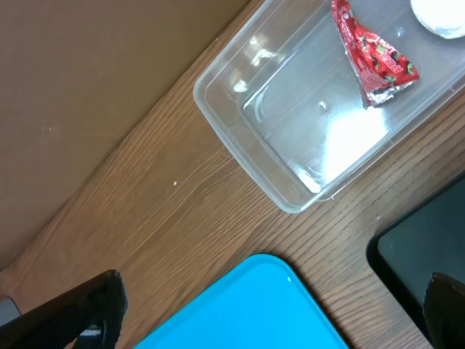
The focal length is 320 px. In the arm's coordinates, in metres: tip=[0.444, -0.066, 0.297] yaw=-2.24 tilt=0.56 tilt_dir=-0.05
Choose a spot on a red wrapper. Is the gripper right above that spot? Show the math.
Red wrapper: pixel (387, 73)
Where the gripper would land: (360, 206)
Gap right in the picture ≈ 0.031 m
Gap up in the picture ≈ 0.152 m
Picture right, in the arm's axes = (cos(yaw), sin(yaw)) = (cos(-2.24), sin(-2.24)) = (-0.620, -0.784)
Picture up, in the arm's axes = (-sin(yaw), cos(yaw)) = (0.784, -0.620)
Move = gap right × picture right + gap up × picture up = 0.031 × (-0.620, -0.784) + 0.152 × (0.784, -0.620) = (0.100, -0.119) m
New position = tip + move = (0.444, -0.066) + (0.100, -0.119) = (0.544, -0.185) m
Distance to move = √(0.100² + (-0.119)²) = 0.155 m
Lined up (within 0.02 m)? 0.155 ≥ 0.02, so no
